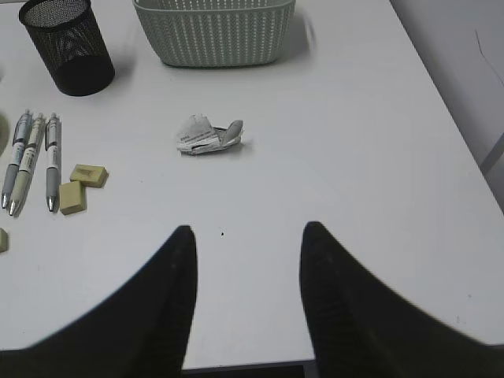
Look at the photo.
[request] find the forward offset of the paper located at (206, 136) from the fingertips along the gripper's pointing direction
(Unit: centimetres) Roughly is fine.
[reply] about 30 cm
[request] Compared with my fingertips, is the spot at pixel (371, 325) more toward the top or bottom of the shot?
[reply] bottom
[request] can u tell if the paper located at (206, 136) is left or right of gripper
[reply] left
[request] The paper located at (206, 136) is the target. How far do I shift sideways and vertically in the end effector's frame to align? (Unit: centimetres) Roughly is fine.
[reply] 4 cm to the left, 6 cm down
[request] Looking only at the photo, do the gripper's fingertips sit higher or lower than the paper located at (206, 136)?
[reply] lower
